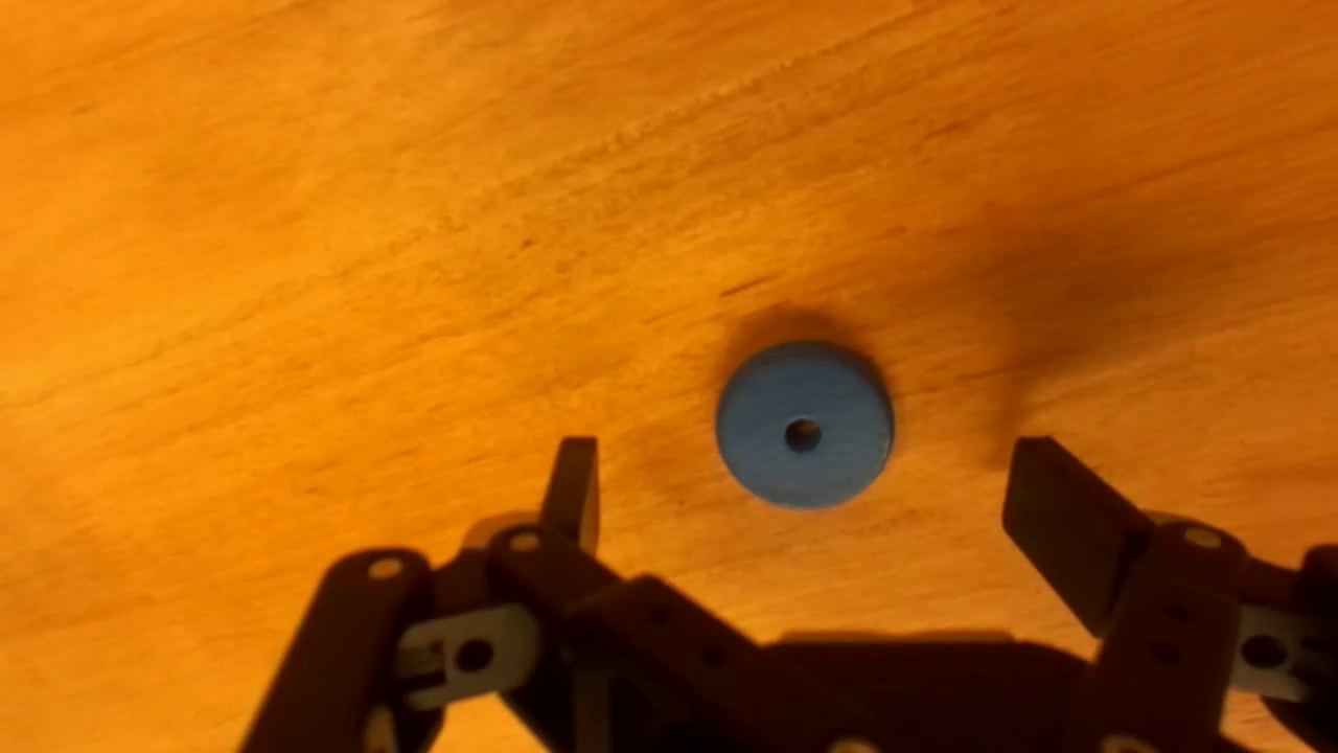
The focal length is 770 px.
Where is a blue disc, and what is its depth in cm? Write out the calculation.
Pixel: (802, 477)
Opposite edges: (716, 425), (894, 425)
Size in the image = 894 - 716 = 178 px
Real size ≈ 3.7 cm
Distance from the camera = focal length · real size / size in the image = 770 · 3.7 / 178 = 16.0 cm
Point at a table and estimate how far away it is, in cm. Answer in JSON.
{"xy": [313, 263], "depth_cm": 17.7}
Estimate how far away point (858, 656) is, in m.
0.093
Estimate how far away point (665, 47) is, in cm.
14.6
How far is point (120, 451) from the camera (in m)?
0.208
